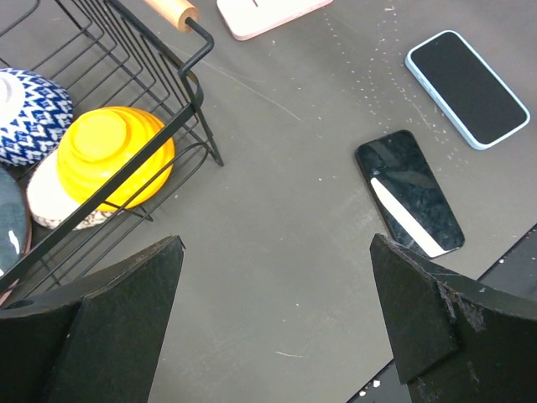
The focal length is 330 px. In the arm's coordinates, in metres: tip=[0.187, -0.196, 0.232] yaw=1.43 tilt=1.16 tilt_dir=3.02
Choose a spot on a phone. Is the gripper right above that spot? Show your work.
Phone: at (474, 98)
Spot straight below the gripper: (286, 277)
Error right in the image ≈ 0.225 m
Error up in the image ≈ 0.202 m
Image right, in the arm's axes = (cos(yaw), sin(yaw)) = (cos(1.43), sin(1.43)) = (0.140, 0.990)
Image up, in the arm's axes = (-sin(yaw), cos(yaw)) = (-0.990, 0.140)
Move = error right × image right + error up × image up = 0.225 × (0.140, 0.990) + 0.202 × (-0.990, 0.140) = (-0.168, 0.251) m
Goal = tip + move = (0.187, -0.196) + (-0.168, 0.251) = (0.019, 0.055) m
Length of the move = √((-0.168)² + 0.251²) = 0.302 m
Lined up (within 0.02 m)? 0.302 ≥ 0.02, so no
